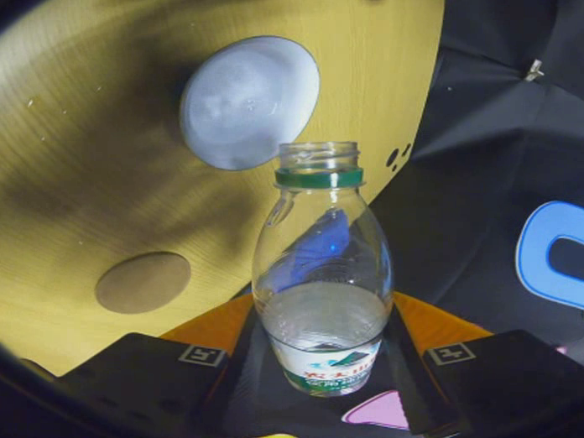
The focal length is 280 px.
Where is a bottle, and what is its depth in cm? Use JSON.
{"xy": [320, 268], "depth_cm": 10.0}
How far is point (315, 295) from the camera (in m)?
0.101
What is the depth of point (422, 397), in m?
0.062
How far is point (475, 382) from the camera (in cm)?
5.6
